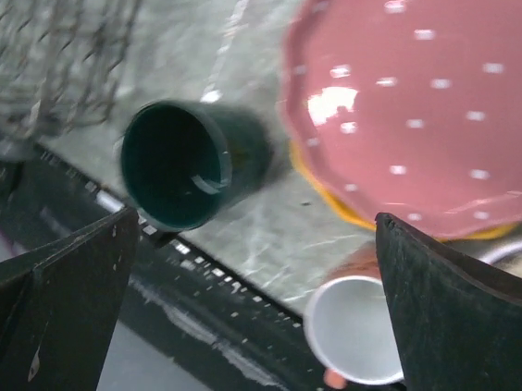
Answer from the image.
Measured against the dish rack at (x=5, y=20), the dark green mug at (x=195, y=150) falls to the right in the image.
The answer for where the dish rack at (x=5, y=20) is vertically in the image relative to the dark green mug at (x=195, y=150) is up.
